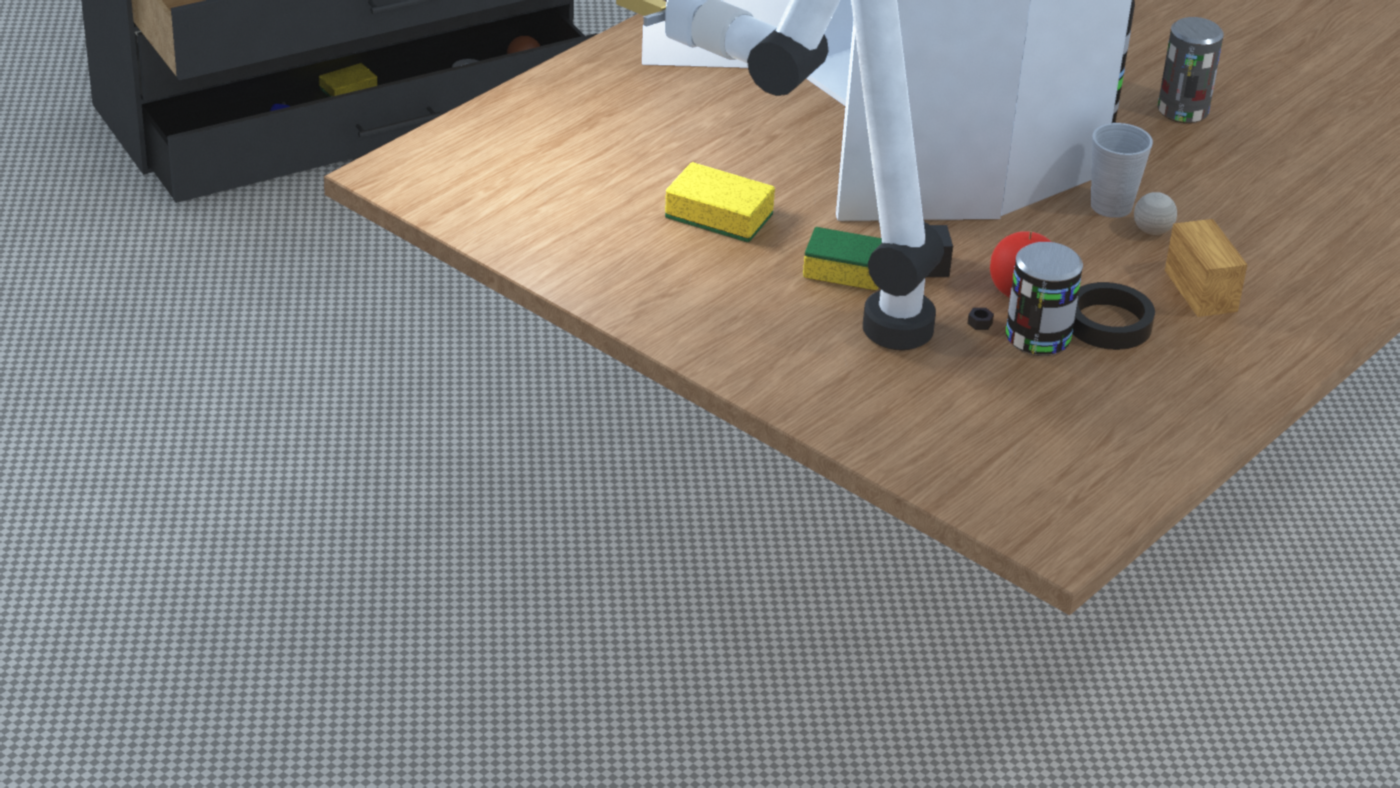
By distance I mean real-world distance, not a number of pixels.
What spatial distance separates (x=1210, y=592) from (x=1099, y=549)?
144.3 cm

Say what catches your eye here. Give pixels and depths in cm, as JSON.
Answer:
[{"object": "sponge", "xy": [840, 257], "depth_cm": 305.7}]

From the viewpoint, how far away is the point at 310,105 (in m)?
4.84

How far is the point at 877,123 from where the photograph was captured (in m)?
2.84

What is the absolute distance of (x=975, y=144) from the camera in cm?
313.0

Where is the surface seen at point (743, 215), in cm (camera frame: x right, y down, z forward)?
(5.1, -20.9, 311.6)

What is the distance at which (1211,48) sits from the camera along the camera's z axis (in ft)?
10.93

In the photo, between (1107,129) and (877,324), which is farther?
(1107,129)

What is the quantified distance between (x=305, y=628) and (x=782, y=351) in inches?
49.39

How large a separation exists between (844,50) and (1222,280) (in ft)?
2.27

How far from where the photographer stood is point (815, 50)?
277.8 centimetres

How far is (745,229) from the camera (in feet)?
10.26

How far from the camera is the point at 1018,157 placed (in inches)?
124.76

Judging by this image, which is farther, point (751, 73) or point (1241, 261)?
point (1241, 261)

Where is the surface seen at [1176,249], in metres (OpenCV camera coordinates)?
(0.553, -0.168, 3.091)

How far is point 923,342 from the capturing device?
2.98 meters

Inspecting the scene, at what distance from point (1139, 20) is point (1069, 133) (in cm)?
47.1

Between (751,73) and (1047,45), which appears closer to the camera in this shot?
(751,73)
